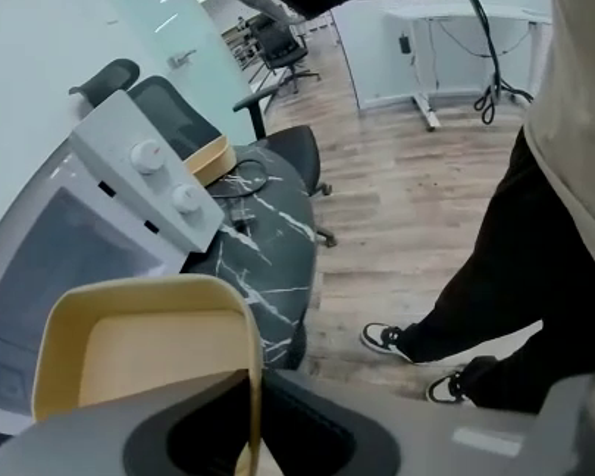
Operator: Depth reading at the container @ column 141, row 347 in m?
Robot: 0.124 metres
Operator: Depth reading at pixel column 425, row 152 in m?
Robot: 1.311 metres
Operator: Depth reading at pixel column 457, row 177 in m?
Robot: 1.131 metres
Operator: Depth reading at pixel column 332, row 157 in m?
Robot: 1.508 metres
